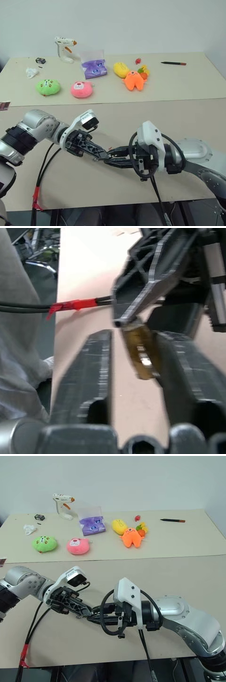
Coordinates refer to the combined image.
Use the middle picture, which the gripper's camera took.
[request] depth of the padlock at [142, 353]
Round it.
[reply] approx. 0.09 m
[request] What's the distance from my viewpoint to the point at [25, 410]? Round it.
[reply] approx. 0.93 m
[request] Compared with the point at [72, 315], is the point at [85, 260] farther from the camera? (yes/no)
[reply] yes
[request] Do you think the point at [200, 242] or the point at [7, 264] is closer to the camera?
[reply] the point at [200, 242]
